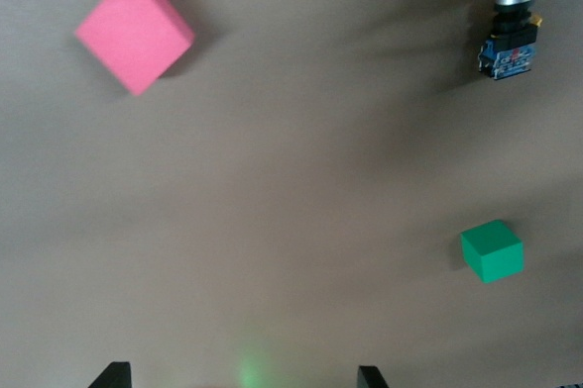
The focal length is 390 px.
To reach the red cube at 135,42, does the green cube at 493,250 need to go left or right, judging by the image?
left
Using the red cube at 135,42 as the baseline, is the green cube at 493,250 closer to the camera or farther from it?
farther
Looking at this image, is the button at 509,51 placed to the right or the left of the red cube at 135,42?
right
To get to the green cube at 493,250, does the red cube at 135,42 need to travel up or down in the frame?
down
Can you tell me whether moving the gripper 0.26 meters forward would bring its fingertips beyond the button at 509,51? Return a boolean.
True
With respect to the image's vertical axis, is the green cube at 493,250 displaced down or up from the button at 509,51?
down
